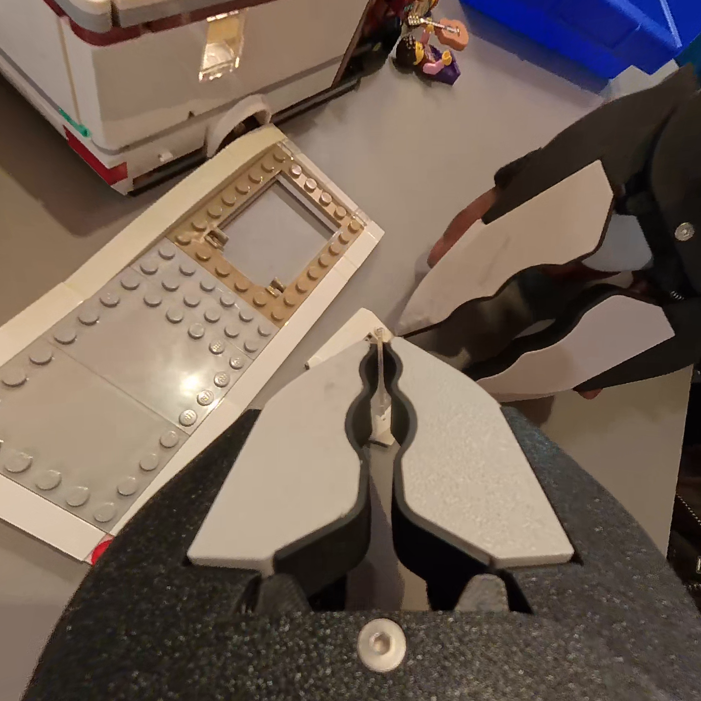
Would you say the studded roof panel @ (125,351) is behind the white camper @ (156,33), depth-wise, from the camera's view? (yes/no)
yes
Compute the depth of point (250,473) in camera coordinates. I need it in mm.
roughly 79 millimetres
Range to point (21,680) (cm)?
roughly 10.2 centimetres
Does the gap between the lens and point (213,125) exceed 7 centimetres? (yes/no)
yes
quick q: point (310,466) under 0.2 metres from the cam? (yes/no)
yes
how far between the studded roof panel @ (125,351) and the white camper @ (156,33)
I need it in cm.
roughly 8.3 centimetres
